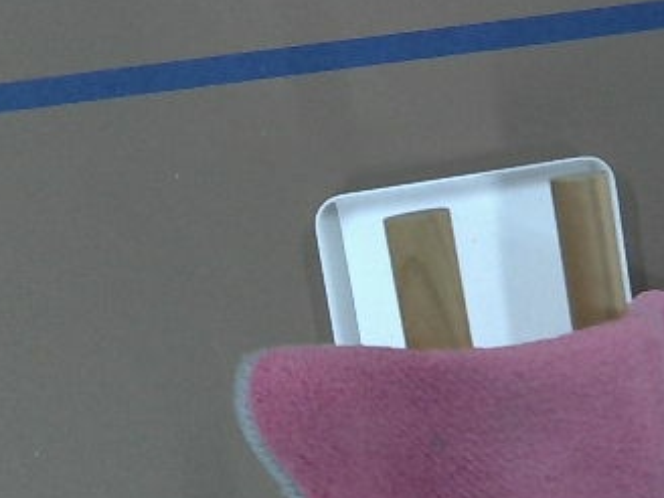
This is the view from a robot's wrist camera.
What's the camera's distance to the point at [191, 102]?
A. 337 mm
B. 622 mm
A.
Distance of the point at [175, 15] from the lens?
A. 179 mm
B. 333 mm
B.
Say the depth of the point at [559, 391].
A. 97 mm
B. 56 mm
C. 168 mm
C.
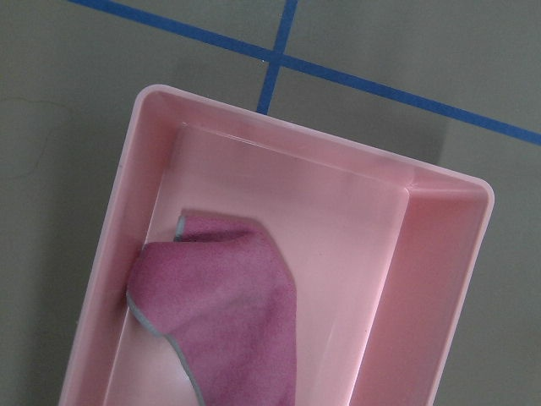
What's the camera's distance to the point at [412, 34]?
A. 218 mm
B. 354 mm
B.
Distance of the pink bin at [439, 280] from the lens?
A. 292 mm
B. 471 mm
A.
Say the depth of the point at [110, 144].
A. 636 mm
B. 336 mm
B.
